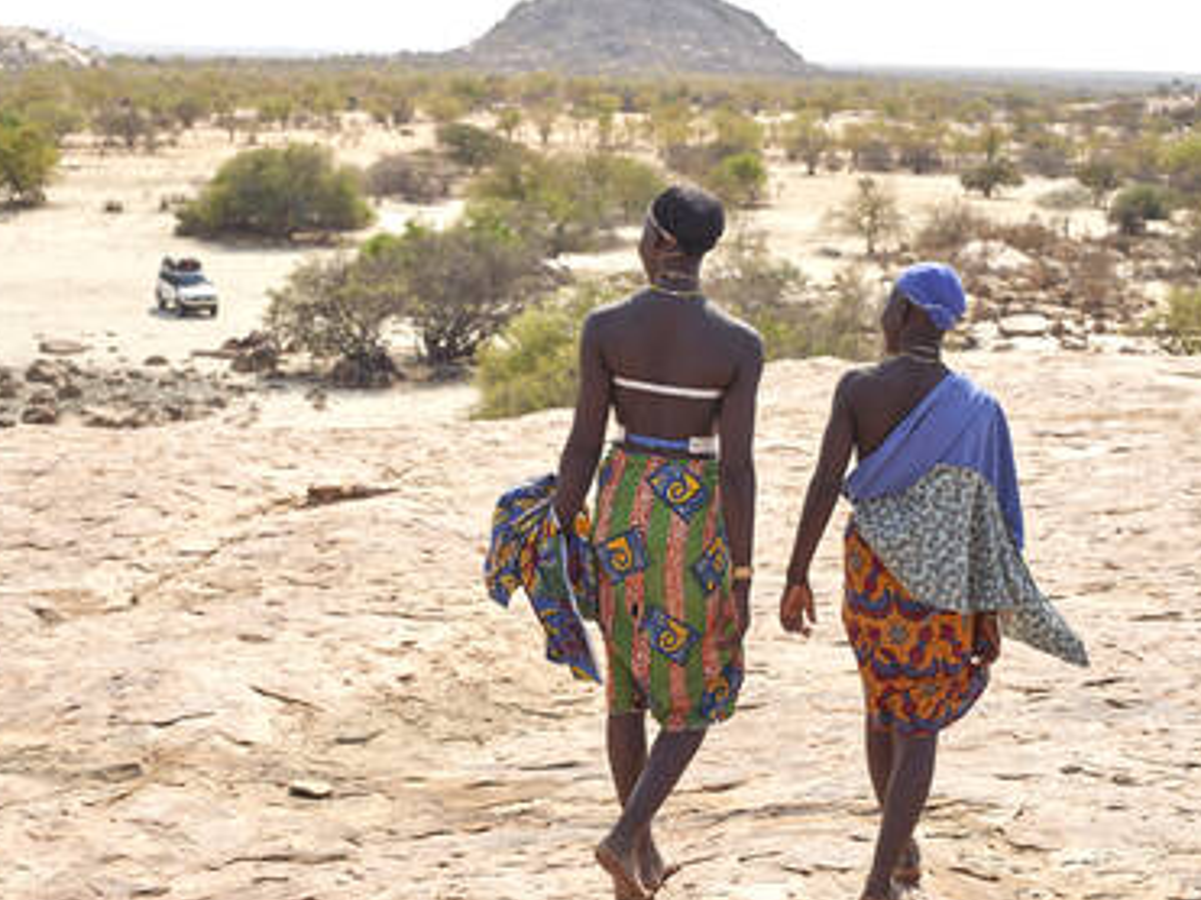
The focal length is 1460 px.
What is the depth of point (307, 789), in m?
4.898
